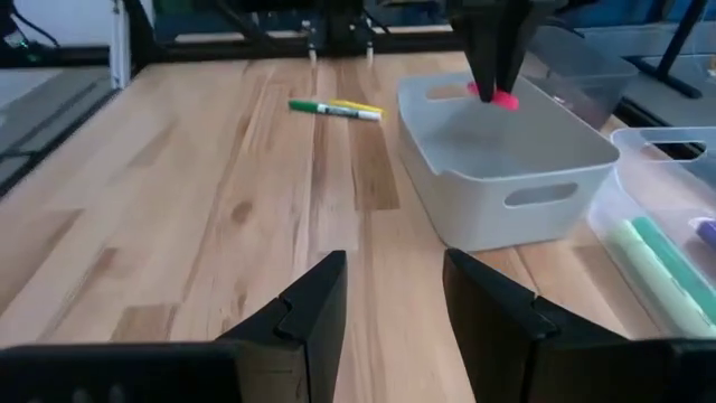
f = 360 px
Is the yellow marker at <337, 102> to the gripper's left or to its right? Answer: left
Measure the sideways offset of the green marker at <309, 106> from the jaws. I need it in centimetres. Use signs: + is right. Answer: -9.0
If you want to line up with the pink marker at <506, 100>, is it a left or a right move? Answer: right
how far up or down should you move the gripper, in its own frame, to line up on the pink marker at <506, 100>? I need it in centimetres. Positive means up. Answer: 3.1
